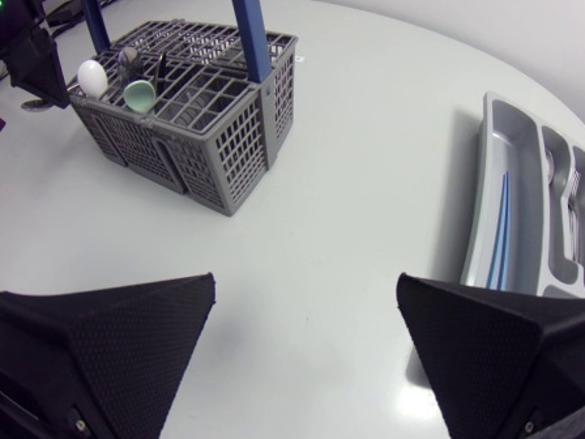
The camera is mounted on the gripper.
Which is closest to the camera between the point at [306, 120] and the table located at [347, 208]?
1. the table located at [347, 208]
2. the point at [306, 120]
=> 1
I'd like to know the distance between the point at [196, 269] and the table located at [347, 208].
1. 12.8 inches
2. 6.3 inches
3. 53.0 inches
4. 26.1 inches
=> 2
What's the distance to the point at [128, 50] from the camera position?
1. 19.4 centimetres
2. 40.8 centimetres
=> 1
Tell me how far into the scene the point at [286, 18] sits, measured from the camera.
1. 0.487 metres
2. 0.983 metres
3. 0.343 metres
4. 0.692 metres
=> 1
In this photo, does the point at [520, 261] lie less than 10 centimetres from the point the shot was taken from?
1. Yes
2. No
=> 2
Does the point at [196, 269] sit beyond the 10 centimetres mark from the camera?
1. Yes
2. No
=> 1
